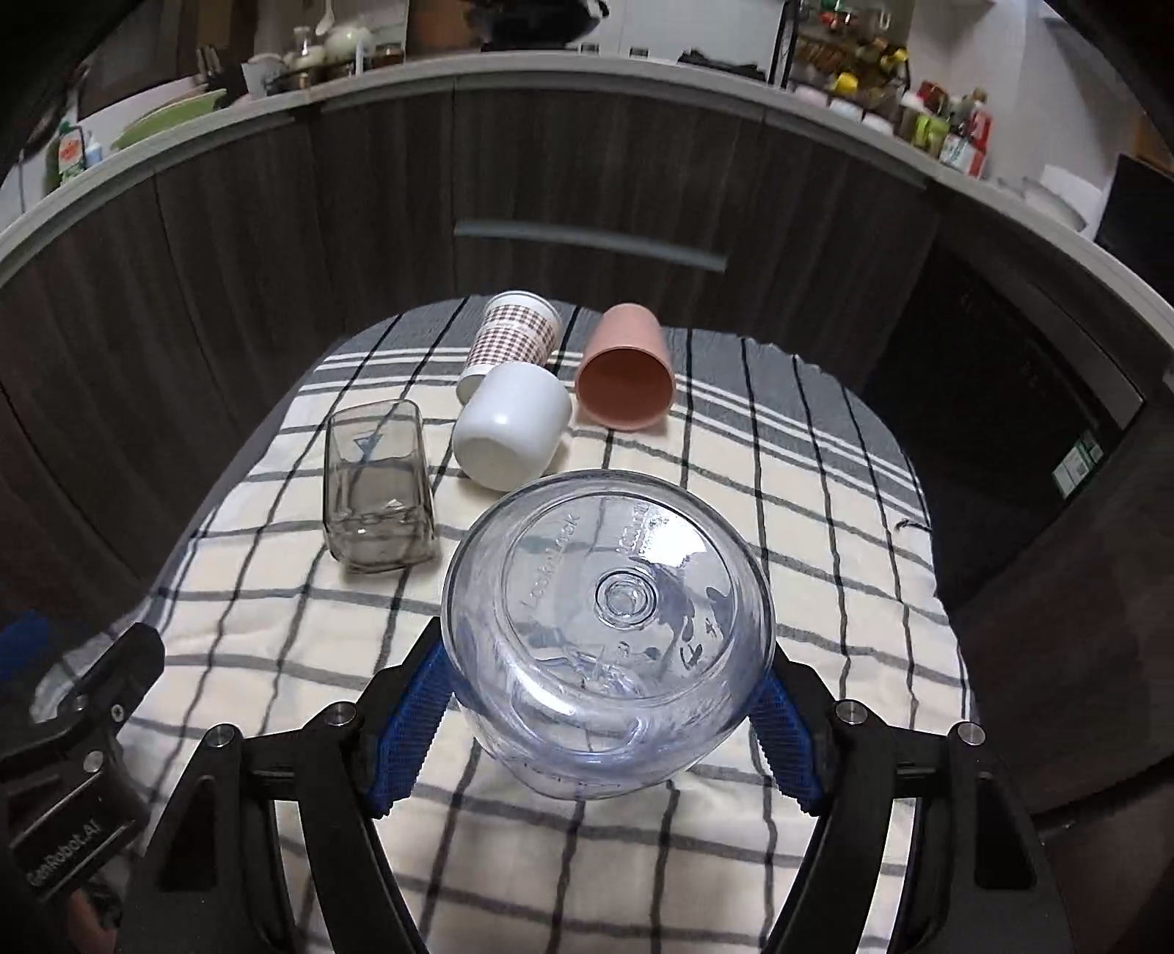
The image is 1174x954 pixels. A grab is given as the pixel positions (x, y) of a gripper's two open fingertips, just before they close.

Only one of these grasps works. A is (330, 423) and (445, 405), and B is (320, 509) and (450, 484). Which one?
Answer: B

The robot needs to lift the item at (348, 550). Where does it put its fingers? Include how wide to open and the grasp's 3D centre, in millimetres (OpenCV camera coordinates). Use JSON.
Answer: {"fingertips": [[321, 496], [448, 474]], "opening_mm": 88, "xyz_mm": [-134, -12, 266]}

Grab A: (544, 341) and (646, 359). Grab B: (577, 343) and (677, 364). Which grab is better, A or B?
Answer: B

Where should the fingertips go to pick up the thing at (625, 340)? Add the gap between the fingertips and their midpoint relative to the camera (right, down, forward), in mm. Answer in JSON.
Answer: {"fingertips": [[572, 349], [677, 363]], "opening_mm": 87, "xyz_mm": [26, -121, 354]}

